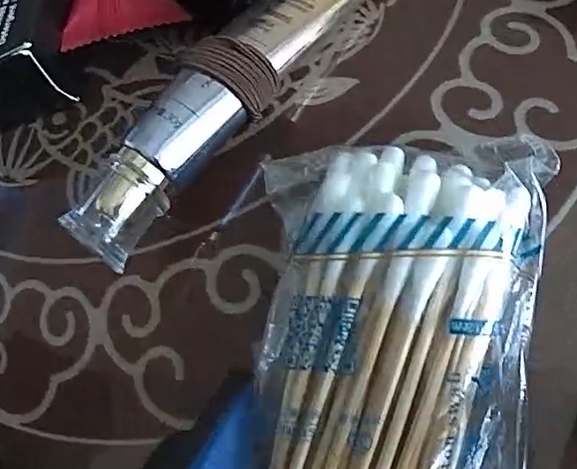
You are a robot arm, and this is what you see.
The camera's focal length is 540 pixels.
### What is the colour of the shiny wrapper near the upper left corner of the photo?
The wrapper is red.

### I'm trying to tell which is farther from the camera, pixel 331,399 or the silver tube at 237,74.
My answer is the silver tube at 237,74.

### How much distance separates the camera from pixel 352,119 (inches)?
Roughly 6.0in.

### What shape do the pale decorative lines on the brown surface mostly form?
Curling scrolls

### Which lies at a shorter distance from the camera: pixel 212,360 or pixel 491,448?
Pixel 491,448 is closer to the camera.

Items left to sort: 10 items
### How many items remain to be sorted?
10 items

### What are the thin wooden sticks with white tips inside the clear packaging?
Cotton swabs

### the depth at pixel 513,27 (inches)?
Looks like 5.9in.

